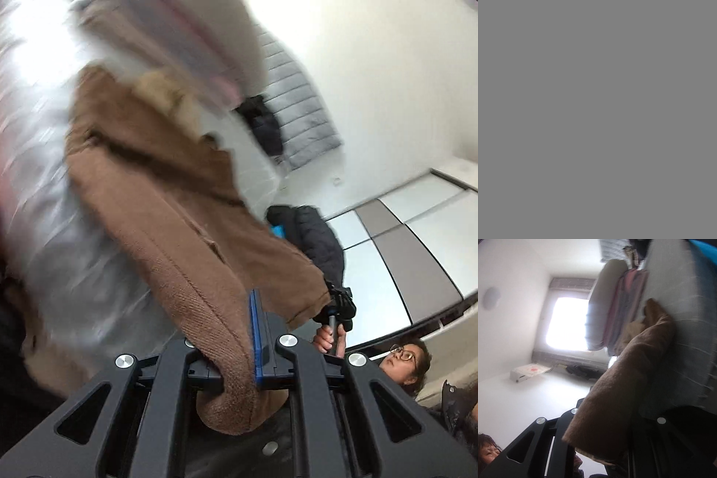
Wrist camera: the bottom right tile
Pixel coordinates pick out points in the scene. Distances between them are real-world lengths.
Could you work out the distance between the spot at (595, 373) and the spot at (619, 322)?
The distance separating the spot at (595, 373) and the spot at (619, 322) is roughly 1.833m.
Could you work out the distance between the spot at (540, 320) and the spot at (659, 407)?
The distance separating the spot at (540, 320) and the spot at (659, 407) is roughly 3.396m.
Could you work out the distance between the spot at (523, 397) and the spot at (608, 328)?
The distance separating the spot at (523, 397) and the spot at (608, 328) is roughly 1.518m.
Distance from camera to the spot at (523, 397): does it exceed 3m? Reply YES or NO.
NO
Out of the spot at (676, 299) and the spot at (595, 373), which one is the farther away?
Ranking the spot at (676, 299) and the spot at (595, 373) by depth, the farther comes out as the spot at (595, 373).
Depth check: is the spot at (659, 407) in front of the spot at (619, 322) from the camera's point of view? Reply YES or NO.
YES
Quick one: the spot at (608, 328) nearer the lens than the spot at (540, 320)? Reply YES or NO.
YES
